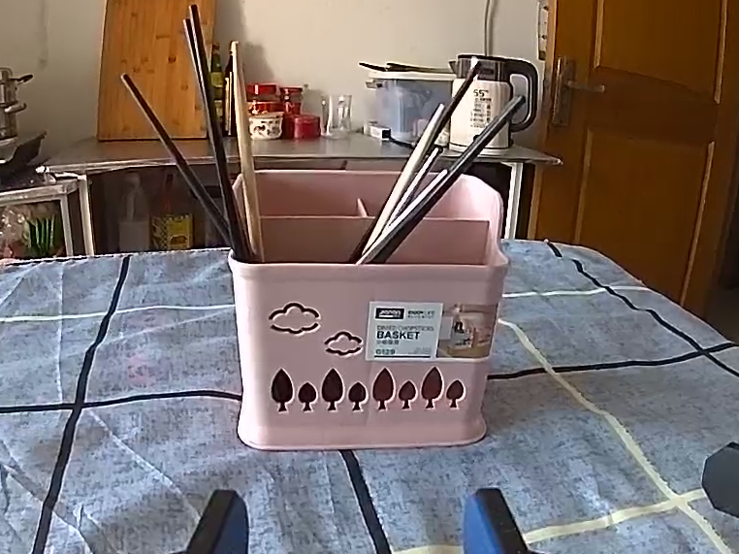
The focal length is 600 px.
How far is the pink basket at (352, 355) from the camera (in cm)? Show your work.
Physical size ~ 13.8 cm
Edge pixels: (236, 309), (498, 309)
Apparent size = 498 - 236 = 262 px
Distance from the camera = focal length * physical size / apparent size = 600 * 13.8 / 262 = 31.6 cm
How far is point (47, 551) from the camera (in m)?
0.24
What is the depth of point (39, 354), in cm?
41.7
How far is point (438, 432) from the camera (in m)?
0.35
